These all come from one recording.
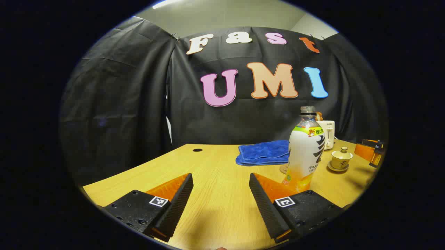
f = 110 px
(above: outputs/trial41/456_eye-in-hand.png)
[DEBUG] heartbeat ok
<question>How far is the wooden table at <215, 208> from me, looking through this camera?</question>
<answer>16.1 centimetres</answer>
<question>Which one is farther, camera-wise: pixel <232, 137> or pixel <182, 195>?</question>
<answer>pixel <232, 137></answer>
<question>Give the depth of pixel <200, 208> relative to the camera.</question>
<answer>16.0 centimetres</answer>
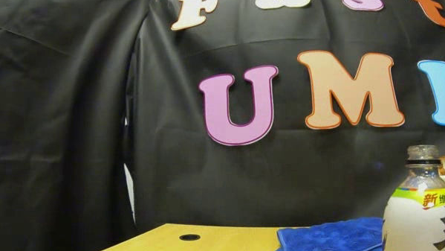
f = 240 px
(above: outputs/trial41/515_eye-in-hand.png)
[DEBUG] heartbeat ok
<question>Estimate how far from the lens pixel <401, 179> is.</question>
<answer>60.3 centimetres</answer>
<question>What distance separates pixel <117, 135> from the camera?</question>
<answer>79.2 centimetres</answer>
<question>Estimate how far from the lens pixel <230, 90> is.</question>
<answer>86.4 centimetres</answer>
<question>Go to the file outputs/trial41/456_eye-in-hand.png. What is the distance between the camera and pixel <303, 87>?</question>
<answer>63.2 centimetres</answer>
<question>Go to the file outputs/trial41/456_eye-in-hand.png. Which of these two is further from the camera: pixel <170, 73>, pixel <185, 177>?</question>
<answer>pixel <170, 73></answer>
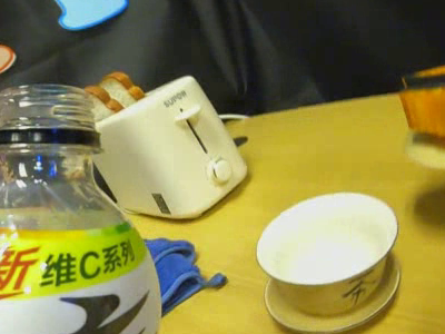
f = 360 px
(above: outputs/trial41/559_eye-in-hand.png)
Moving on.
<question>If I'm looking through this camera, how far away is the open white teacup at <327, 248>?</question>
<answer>24.3 centimetres</answer>
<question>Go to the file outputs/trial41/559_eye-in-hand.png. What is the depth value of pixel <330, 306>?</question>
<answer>18.7 centimetres</answer>
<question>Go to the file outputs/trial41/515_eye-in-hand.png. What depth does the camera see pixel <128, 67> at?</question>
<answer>91.1 centimetres</answer>
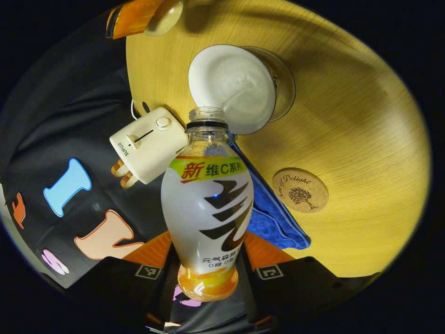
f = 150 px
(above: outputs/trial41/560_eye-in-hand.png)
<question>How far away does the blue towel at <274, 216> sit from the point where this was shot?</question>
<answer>26.5 centimetres</answer>
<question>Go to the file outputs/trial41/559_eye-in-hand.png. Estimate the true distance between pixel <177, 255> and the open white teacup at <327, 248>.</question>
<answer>13.8 centimetres</answer>
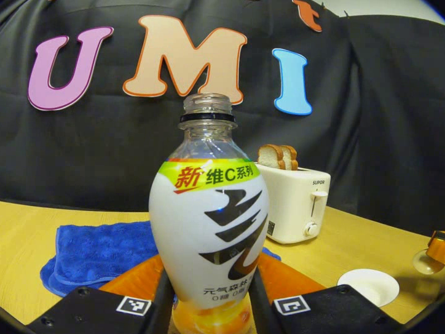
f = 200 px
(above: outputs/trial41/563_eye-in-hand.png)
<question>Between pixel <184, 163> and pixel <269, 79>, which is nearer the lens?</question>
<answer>pixel <184, 163></answer>
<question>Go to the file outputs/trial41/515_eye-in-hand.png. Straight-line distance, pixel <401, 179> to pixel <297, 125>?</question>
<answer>41.2 centimetres</answer>
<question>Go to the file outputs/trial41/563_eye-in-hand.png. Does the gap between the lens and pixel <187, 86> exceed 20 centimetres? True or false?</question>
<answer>true</answer>
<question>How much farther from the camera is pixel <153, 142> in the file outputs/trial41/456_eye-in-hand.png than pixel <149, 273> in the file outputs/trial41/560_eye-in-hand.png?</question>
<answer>61.7 centimetres</answer>
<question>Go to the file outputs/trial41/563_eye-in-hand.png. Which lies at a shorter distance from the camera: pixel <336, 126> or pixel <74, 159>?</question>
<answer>pixel <74, 159></answer>
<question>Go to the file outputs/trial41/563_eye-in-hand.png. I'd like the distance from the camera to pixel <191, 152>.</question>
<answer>8.7 centimetres</answer>
